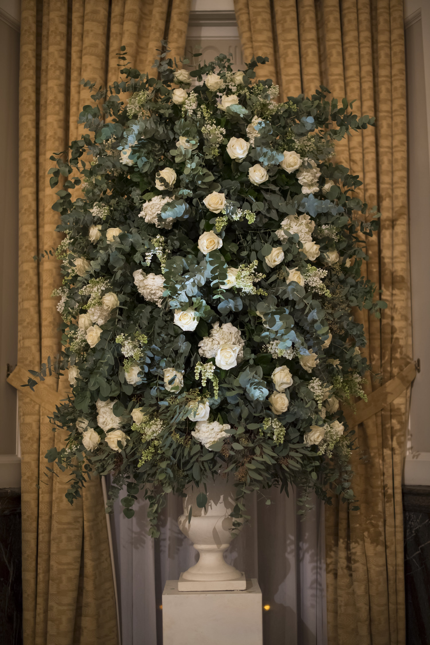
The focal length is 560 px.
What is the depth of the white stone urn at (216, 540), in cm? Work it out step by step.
Opposite edges: (218, 475), (221, 589)
Actual size ≈ 37.0 cm
Size in the image = sqrt((221 - 218)^2 + (589 - 475)^2) = 114 px
Distance = focal length * actual size / size in the image = 560 * 37.0 / 114 = 181.8 cm
